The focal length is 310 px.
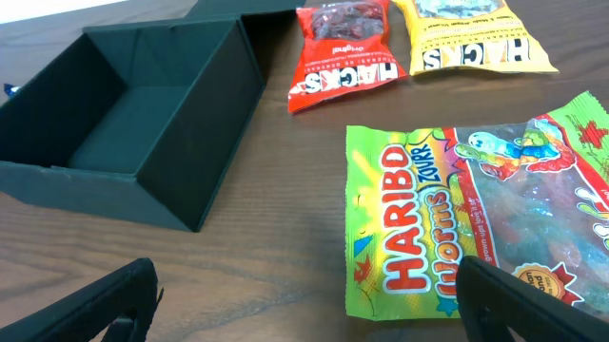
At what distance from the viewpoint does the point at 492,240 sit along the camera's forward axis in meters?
0.17

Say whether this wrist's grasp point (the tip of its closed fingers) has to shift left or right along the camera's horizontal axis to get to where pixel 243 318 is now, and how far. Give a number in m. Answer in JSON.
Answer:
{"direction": "left", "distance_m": 0.038}

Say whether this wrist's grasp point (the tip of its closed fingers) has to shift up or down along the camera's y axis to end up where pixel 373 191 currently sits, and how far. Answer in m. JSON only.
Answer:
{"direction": "up", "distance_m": 0.020}

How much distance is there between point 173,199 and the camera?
21.5 centimetres

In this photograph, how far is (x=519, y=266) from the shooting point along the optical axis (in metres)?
0.17

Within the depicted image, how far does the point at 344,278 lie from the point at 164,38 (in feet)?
0.94

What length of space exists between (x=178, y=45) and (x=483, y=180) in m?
0.30

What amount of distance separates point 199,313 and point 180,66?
0.25m

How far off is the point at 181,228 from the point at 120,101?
0.723 feet

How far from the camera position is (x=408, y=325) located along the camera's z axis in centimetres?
17.8

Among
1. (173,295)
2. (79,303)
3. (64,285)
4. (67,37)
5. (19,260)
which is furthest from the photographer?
(67,37)

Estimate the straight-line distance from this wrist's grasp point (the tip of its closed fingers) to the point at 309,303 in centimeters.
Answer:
11.4

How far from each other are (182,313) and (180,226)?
6.2cm

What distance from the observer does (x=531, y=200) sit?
0.606 feet

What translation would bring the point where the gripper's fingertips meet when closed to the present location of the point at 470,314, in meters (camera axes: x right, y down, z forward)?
(0.048, 0.006, -0.008)

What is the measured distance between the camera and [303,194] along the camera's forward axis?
0.808 ft

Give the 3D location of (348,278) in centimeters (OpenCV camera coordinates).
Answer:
(2.8, 6.6, 18.7)

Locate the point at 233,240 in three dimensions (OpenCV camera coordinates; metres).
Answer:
(-0.052, 0.054, 0.235)

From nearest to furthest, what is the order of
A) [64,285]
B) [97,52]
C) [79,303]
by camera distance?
1. [79,303]
2. [64,285]
3. [97,52]

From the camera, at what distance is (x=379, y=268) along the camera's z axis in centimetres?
18.6

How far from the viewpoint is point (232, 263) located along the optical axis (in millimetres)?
224

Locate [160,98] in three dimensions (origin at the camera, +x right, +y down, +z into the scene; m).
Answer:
(-0.164, -0.083, 0.357)

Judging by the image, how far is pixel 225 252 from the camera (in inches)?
9.07

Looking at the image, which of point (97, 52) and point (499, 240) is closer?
point (499, 240)

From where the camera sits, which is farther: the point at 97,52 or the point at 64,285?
the point at 97,52

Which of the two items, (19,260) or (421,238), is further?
(19,260)

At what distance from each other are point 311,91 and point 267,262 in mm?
164
